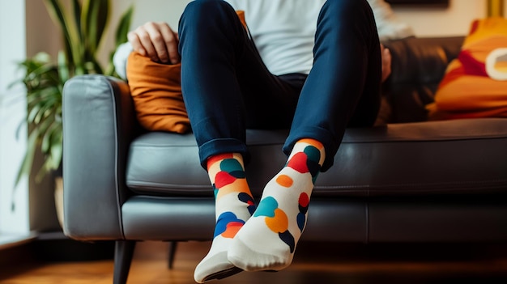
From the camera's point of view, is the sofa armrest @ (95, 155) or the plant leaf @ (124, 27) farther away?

The plant leaf, I'd say.

